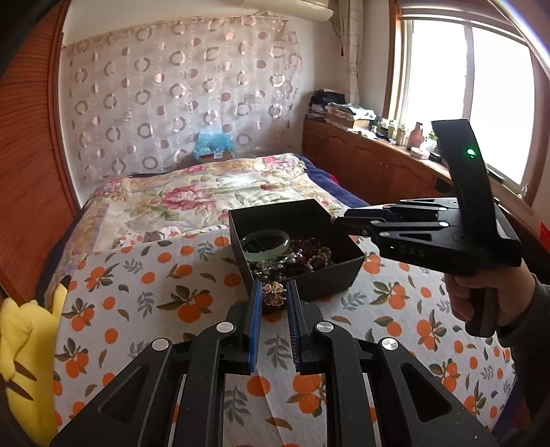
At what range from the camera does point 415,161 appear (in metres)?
1.082

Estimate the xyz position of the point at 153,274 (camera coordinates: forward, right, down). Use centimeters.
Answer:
(24.5, -16.1, 5.4)

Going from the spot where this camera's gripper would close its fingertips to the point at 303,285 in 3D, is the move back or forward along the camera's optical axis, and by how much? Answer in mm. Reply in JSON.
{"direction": "forward", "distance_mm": 74}

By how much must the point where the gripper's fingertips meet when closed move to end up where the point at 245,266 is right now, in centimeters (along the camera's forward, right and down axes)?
(8.1, -2.9, -0.1)

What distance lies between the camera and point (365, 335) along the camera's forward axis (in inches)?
7.87

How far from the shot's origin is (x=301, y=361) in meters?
0.062

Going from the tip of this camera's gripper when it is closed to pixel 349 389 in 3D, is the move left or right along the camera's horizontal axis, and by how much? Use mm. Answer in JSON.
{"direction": "right", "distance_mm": 20}

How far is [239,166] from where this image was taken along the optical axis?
1.280 metres

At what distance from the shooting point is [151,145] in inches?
61.93

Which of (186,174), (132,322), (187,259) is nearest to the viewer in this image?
(132,322)

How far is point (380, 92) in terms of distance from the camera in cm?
147.4

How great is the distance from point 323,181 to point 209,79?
55.23 inches

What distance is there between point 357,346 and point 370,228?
0.416 feet

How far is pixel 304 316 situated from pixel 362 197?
1.721 meters

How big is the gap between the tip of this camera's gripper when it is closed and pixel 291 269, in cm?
10.2

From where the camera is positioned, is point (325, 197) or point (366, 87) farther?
point (366, 87)

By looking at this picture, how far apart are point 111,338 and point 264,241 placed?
0.244 metres

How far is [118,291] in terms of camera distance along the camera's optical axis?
0.214 meters

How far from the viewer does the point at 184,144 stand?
68.32 inches

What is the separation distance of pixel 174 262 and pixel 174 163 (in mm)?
1866

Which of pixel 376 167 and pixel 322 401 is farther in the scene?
pixel 376 167

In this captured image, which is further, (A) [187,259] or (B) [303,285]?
(A) [187,259]

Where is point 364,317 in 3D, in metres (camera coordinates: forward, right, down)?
(0.218, 0.105, 0.097)

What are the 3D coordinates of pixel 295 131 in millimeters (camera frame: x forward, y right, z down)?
(2068, 220, -1099)

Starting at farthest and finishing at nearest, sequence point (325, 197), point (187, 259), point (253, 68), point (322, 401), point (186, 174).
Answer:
point (253, 68), point (186, 174), point (325, 197), point (187, 259), point (322, 401)

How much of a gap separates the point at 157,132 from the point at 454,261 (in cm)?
207.3

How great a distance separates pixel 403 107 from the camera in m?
1.435
